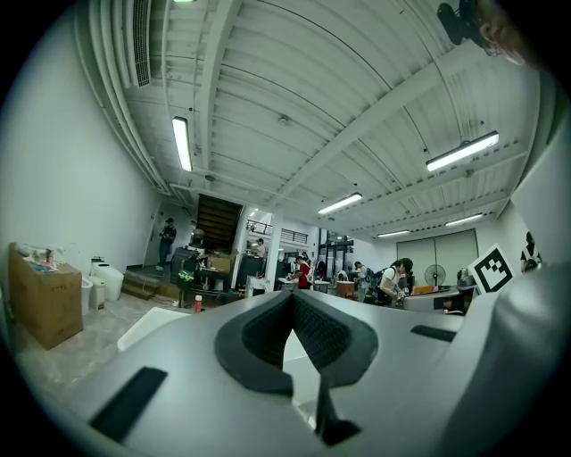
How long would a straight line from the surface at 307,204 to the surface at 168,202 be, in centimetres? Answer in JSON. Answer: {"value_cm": 440}
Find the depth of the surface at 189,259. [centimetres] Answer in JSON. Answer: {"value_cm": 223}
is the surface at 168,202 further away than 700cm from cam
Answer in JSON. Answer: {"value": false}
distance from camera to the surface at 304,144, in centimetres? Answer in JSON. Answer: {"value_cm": 177}
